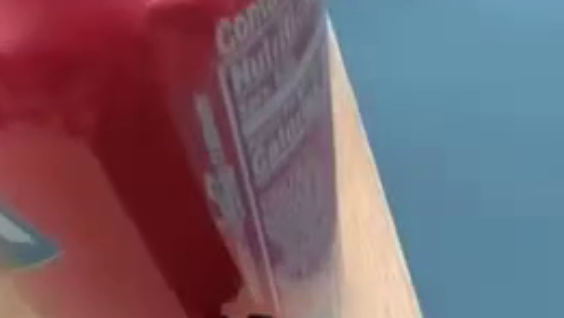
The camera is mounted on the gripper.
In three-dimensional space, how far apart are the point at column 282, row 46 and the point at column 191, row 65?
about 1.4 centimetres

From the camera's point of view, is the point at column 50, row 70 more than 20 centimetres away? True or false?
false

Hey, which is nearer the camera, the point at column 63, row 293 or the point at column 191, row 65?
the point at column 191, row 65

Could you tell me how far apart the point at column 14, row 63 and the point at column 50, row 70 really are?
about 0.4 centimetres

